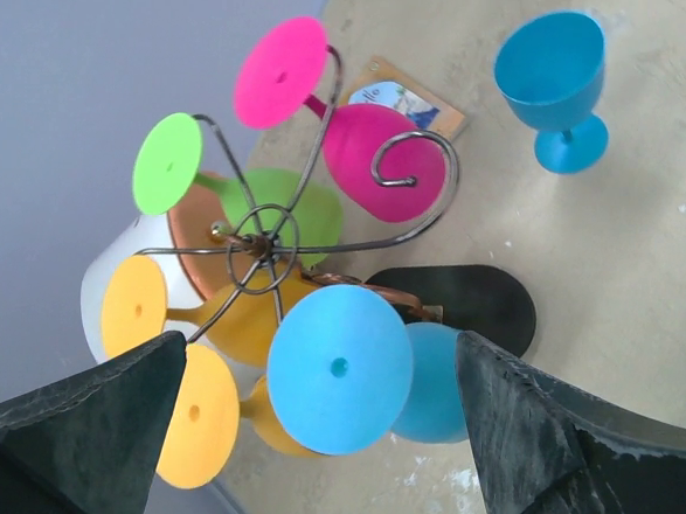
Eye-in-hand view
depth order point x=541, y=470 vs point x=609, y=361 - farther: Point x=609, y=361.
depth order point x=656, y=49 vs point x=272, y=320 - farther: Point x=656, y=49.
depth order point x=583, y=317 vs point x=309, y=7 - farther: Point x=309, y=7.
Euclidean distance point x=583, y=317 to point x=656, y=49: 29.5 cm.
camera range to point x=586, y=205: 48.0 cm.
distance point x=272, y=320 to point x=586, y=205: 35.4 cm.
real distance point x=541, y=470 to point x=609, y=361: 42.0 cm.
